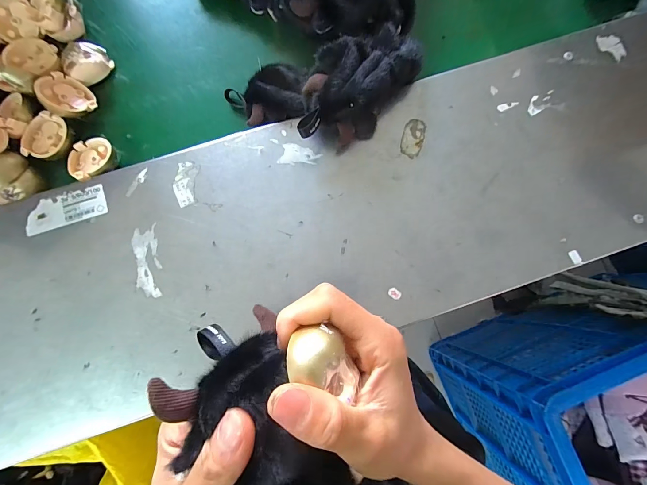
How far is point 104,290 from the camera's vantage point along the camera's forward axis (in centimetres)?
30.3

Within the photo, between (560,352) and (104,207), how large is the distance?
0.80 meters

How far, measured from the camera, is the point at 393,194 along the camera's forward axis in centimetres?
32.3

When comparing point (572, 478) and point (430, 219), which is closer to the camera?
point (430, 219)

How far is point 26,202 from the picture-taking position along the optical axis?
0.31 meters

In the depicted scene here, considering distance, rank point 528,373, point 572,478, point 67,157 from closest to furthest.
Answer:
point 67,157 < point 572,478 < point 528,373

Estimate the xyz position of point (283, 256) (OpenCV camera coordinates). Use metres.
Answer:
(-0.040, 0.014, 0.312)

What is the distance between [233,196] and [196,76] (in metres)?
0.17

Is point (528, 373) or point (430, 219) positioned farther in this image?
point (528, 373)

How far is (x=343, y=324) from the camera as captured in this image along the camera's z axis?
17.1 centimetres

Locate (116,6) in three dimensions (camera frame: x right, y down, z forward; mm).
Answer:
(-253, -289, 386)

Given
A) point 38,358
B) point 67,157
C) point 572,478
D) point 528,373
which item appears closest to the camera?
point 38,358

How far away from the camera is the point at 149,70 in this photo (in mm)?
372

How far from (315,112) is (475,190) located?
18.2cm

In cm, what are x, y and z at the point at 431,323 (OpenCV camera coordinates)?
(34.8, 26.2, 101.1)

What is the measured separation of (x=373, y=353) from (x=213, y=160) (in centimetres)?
25.4

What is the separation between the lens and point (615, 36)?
1.142 ft

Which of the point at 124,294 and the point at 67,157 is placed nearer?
the point at 124,294

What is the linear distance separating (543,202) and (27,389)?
53.5 centimetres

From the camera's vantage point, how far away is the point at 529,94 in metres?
0.34

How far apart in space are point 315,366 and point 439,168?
25.5 cm

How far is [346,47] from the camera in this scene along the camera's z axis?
0.29 metres

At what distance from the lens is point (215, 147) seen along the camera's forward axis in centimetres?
32.9
